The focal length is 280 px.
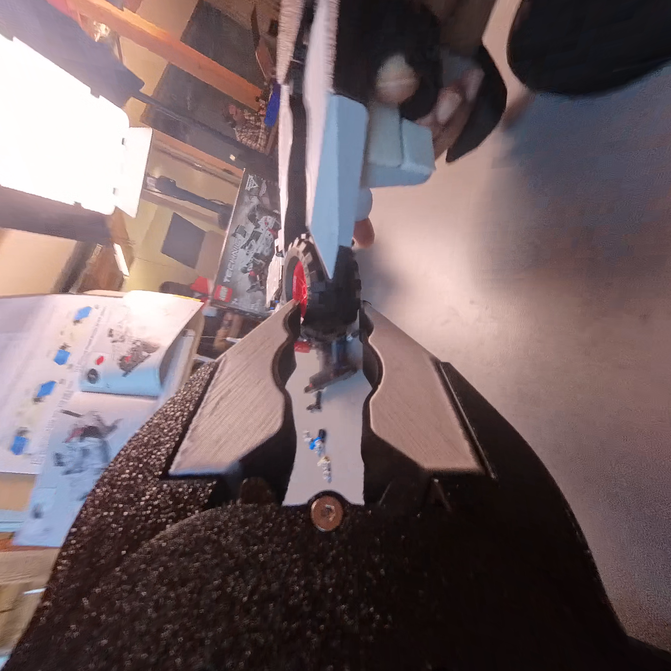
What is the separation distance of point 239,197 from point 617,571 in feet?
2.047

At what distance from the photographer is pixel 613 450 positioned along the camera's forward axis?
0.329 ft

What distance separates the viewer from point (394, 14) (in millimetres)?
101

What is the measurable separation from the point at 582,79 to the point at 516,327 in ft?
0.389

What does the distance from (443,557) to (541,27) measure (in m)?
0.241

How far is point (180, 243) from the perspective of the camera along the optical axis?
180.9 cm

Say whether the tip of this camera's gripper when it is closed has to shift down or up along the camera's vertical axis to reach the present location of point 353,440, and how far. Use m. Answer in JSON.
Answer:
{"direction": "down", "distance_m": 0.106}

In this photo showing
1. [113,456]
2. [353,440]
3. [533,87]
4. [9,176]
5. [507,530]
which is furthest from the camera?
[9,176]

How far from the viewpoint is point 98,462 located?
392 millimetres

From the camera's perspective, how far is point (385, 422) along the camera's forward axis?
0.245 feet

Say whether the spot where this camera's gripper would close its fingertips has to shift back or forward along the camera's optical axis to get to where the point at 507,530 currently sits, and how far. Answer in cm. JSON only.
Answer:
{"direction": "back", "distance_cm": 9.9}

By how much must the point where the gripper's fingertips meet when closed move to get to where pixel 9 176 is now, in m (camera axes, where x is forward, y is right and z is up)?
(0.298, -0.521, 0.240)

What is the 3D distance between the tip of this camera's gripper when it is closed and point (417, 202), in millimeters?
157

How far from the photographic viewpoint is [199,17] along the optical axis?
3.629 m

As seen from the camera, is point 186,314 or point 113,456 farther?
point 186,314

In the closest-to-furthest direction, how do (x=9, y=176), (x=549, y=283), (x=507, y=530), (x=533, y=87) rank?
(x=507, y=530), (x=549, y=283), (x=533, y=87), (x=9, y=176)

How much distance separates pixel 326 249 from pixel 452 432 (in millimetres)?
83

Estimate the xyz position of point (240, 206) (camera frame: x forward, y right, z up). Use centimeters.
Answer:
(54.1, -18.2, 24.8)

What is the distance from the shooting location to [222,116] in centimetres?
364.1

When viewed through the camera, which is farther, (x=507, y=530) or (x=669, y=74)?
(x=669, y=74)

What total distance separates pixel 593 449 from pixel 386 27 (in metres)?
0.172

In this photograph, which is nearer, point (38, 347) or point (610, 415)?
point (610, 415)

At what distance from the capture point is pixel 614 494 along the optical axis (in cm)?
9.7

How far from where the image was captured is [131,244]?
4.008m

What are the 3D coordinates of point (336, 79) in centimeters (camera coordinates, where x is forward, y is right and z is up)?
(9.7, 0.0, 8.8)

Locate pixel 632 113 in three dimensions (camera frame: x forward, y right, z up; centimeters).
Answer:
(11.9, 12.6, 9.4)

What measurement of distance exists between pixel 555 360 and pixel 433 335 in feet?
0.249
